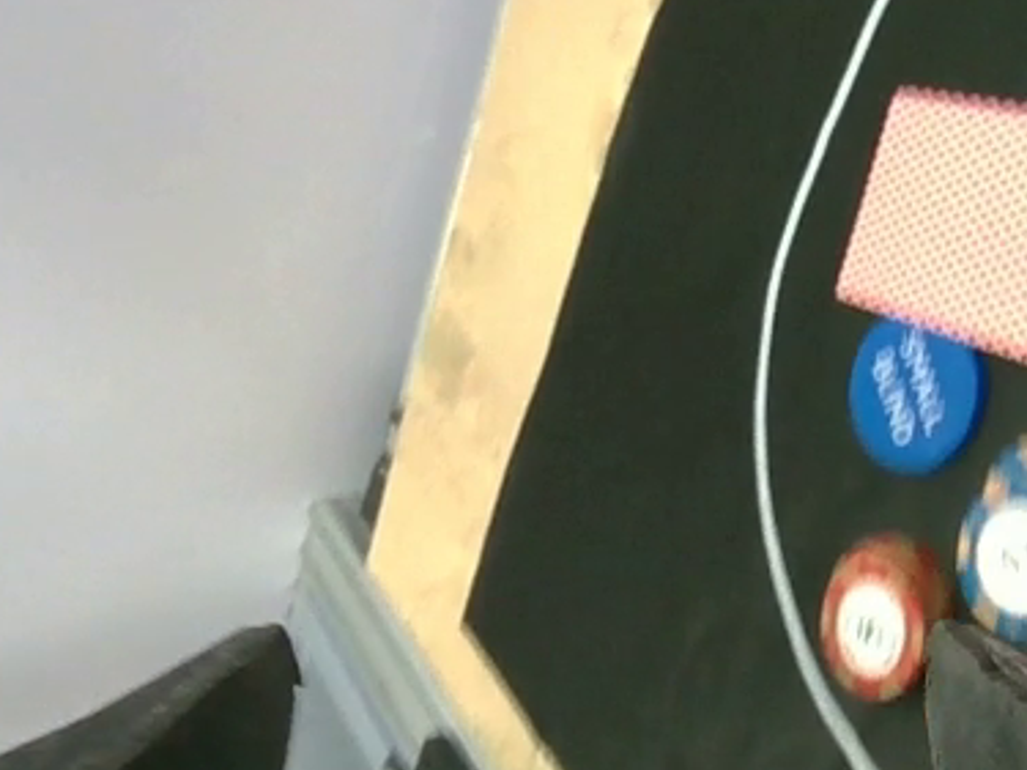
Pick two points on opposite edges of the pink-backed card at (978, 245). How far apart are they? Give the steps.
Actual size ≈ 6.6 cm
Edges: (951, 336), (1023, 103)
Size in the image = sqrt((1023 - 951)^2 + (336 - 103)^2) = 244 px
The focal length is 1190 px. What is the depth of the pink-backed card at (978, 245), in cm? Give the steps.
Depth = focal length * actual size / size in the image = 1190 * 6.6 / 244 = 32.2 cm
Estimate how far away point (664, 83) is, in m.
0.45
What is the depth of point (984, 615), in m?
0.32
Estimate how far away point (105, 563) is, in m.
0.69
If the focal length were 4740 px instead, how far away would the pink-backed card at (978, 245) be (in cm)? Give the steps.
Depth = focal length * actual size / size in the image = 4740 * 6.6 / 244 = 128.2 cm
